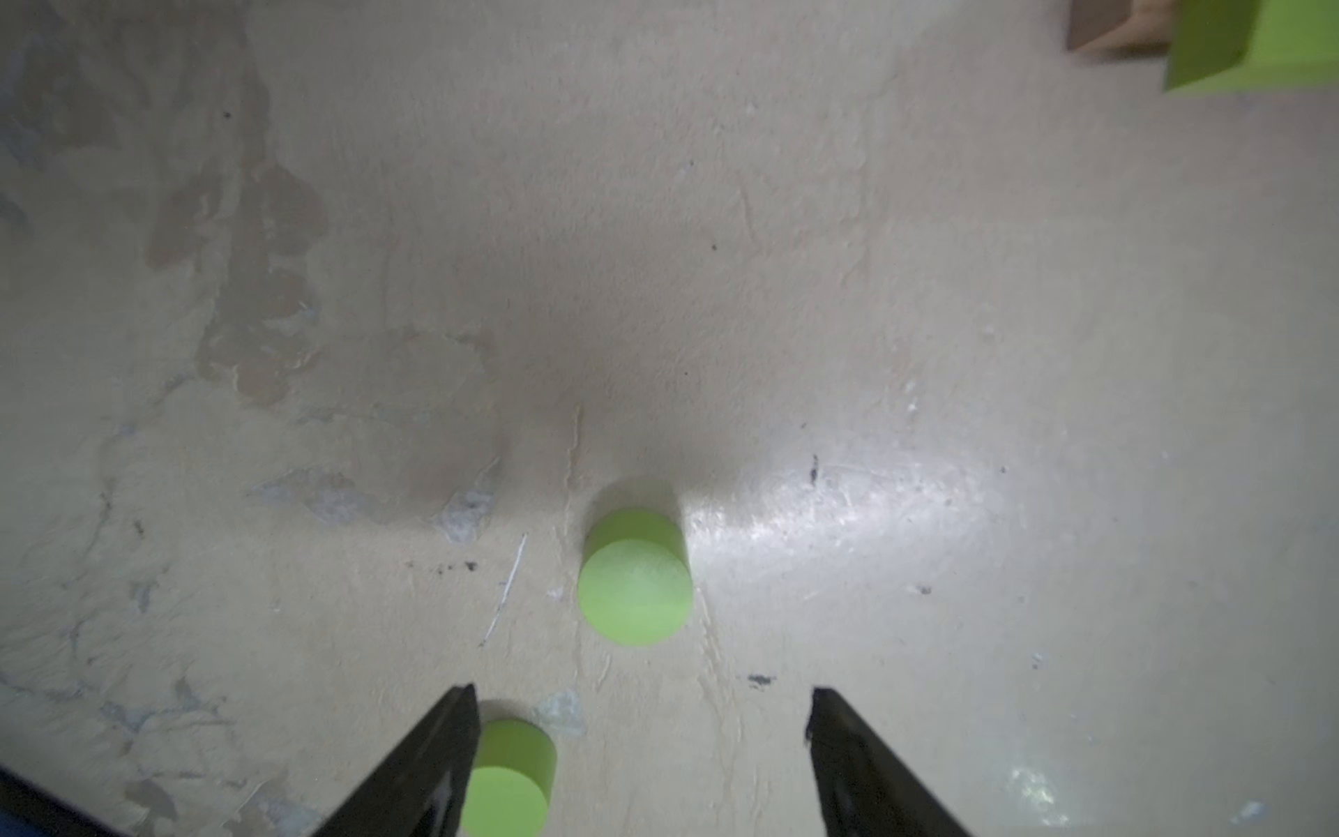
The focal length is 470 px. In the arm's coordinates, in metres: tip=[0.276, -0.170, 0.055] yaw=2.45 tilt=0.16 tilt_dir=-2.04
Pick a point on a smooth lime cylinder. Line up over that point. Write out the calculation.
Smooth lime cylinder: pixel (634, 586)
Spot straight below the gripper: (642, 582)
Error right in the picture ≈ -0.003 m
Error up in the picture ≈ -0.001 m
Picture right, in the arm's axes = (cos(yaw), sin(yaw)) = (cos(2.45), sin(2.45)) = (-0.770, 0.638)
Picture up, in the arm's axes = (-sin(yaw), cos(yaw)) = (-0.638, -0.770)
Move = error right × picture right + error up × picture up = -0.003 × (-0.770, 0.638) + (-0.001) × (-0.638, -0.770) = (0.003, -0.001) m
New position = tip + move = (0.276, -0.170) + (0.003, -0.001) = (0.279, -0.171) m
Distance to move = √(0.003² + (-0.001)²) = 0.003 m
Lined up already (within 0.02 m)? 0.003 < 0.02, so yes
